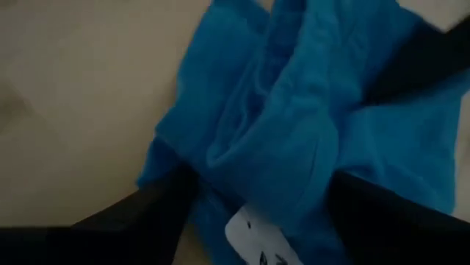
How close are the fingertips to the white label at (253, 235), distance-wise, in inches? Number only. 1.0
